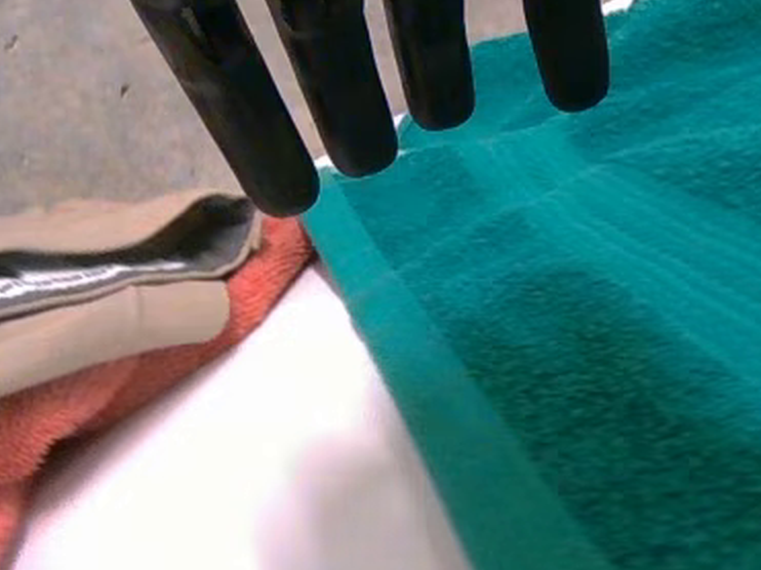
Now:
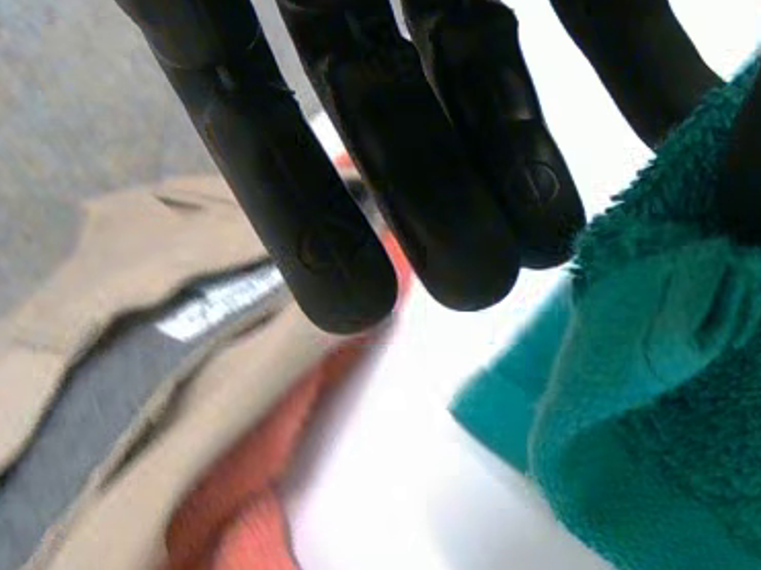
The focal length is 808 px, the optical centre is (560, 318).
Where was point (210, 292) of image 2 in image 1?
[26, 274]
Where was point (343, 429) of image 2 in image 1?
[128, 447]
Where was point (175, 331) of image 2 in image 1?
out of view
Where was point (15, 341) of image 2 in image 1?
out of view
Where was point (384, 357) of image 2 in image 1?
[203, 382]
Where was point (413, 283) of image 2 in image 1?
[265, 318]
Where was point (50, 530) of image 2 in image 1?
out of view
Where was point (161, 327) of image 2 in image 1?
out of view
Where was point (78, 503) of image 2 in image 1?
out of view
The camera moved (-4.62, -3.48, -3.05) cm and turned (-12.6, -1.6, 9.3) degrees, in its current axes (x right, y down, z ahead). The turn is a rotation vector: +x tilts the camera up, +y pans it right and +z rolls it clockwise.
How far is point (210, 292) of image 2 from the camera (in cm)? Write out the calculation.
In image 1: (26, 274)
Lens distortion: small
With the camera's turn undone = (26, 274) rotated by (12.6, 1.6, -9.3) degrees = (31, 181)
Parallax in x = 31 - 210 = -179 px
Pixels from centre = 31 - 560 = -529 px
Depth = (focal length × move right - pixels from centre × move ahead) / parallax = (808 × (-4.62) - (-529) × (-3.05)) / (-179) = (-3732.96 - 1613.45) / (-179) = -5346.41 / (-179) = 29.9 cm
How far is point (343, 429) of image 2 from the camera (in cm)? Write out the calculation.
In image 1: (128, 447)
Lens distortion: small
With the camera's turn undone = (128, 447) rotated by (12.6, 1.6, -9.3) degrees = (176, 332)
Parallax in x = 176 - 343 = -167 px
Pixels from centre = 176 - 560 = -384 px
Depth = (focal length × move right - pixels from centre × move ahead) / parallax = (808 × (-4.62) - (-384) × (-3.05)) / (-167) = (-3732.96 - 1171.2) / (-167) = -4904.16 / (-167) = 29.4 cm
